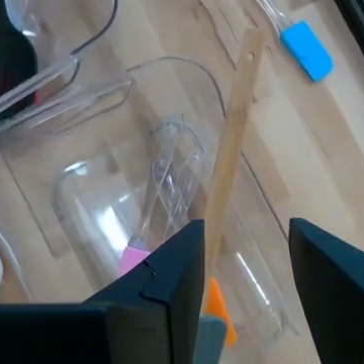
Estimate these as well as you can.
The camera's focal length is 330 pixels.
You point straight at the wooden handle near <234, 142> after moving 0.1 inches left and 0.1 inches up.
The forward distance from the fingertips along the approach axis to the wooden handle near <234, 142> is 4.8 inches.
